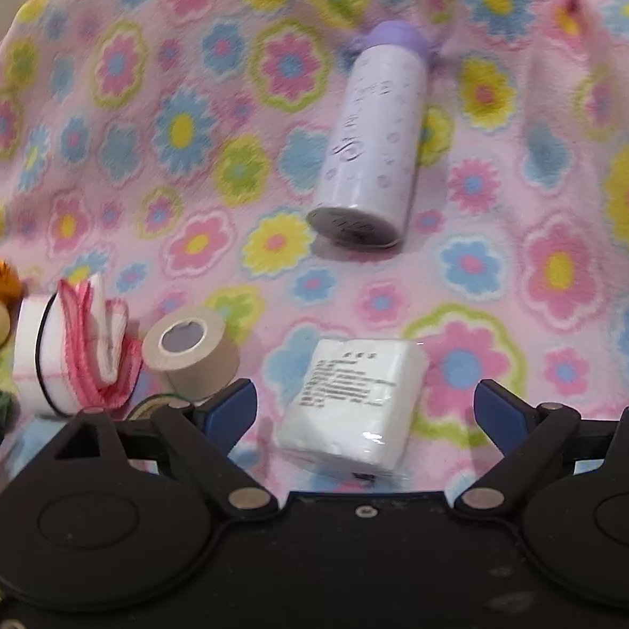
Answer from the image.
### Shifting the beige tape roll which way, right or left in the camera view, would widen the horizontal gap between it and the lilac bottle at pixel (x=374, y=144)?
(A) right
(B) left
(B)

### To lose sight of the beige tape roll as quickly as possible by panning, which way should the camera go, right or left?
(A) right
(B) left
(A)

